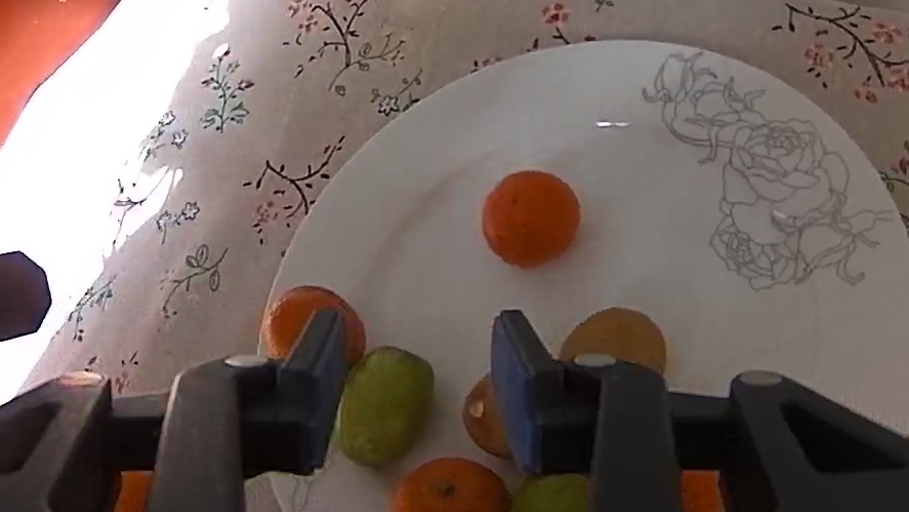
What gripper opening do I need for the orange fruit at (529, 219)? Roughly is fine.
3 centimeters.
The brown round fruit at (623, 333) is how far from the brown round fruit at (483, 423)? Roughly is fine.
4 centimeters.
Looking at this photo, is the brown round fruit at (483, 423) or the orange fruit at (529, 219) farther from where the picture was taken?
The orange fruit.
